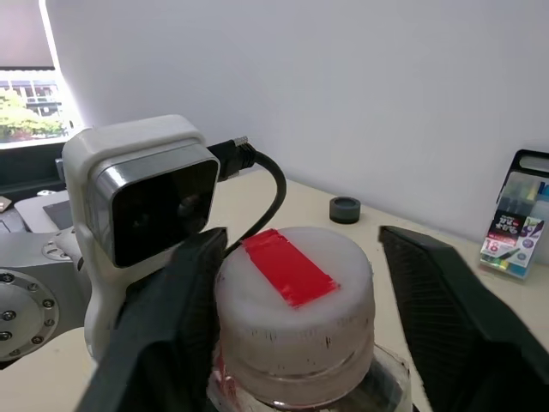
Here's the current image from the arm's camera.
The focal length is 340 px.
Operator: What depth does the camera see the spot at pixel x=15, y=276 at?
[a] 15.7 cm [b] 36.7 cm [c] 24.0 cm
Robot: [a]
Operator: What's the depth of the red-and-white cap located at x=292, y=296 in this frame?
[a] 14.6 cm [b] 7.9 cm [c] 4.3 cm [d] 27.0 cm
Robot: [b]
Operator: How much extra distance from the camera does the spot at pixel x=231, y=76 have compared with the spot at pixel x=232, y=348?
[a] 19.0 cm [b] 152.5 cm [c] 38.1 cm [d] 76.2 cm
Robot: [d]
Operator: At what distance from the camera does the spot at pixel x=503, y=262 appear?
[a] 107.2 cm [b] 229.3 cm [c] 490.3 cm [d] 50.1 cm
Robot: [d]
